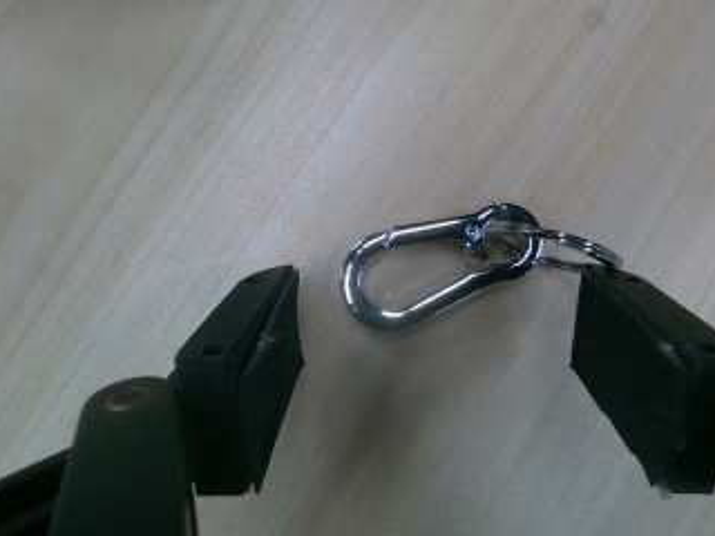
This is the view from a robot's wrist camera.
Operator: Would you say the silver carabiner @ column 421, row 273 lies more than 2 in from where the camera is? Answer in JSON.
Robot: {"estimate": true}
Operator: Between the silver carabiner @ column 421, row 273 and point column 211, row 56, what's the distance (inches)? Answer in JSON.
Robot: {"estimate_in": 2.9}
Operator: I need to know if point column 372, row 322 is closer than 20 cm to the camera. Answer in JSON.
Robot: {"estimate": true}
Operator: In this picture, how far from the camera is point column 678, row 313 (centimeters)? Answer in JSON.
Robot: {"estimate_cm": 7.4}
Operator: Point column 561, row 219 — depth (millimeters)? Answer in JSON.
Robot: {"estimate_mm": 120}
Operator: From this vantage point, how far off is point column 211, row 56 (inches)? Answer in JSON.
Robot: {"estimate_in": 4.7}
